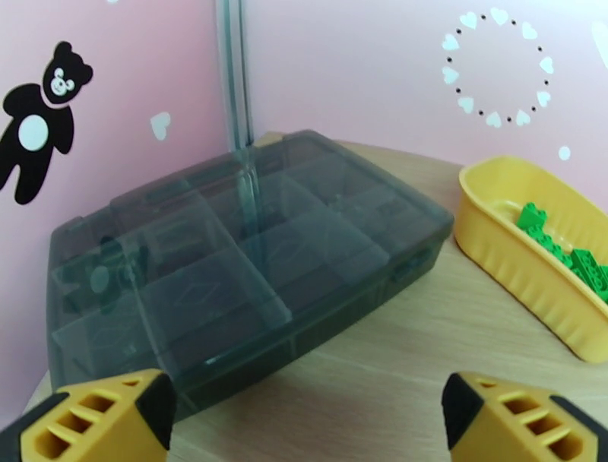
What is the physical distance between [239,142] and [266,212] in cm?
29.7

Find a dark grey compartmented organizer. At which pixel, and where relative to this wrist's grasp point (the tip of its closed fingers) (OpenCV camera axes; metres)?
(243,251), offset (-0.042, -0.040, 0.108)

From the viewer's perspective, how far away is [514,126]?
348 mm

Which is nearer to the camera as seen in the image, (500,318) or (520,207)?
(500,318)

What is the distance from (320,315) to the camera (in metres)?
0.172

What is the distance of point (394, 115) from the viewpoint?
16.21 inches

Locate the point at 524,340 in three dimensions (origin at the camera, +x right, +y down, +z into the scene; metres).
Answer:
(0.174, 0.082, 0.198)

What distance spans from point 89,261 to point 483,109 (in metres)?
0.471

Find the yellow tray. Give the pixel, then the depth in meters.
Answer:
(517, 274), 0.216 meters

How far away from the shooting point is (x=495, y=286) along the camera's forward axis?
242 mm

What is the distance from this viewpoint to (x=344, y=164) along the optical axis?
0.281 m

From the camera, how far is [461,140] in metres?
0.394

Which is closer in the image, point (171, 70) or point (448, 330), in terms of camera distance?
point (448, 330)

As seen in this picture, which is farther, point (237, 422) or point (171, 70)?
point (171, 70)

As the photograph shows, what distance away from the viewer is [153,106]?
31.7 cm

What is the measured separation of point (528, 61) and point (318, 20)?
0.293 m

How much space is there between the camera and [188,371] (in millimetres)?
136

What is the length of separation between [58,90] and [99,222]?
134 millimetres

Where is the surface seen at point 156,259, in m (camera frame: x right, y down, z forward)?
(-0.098, 0.014, 0.192)
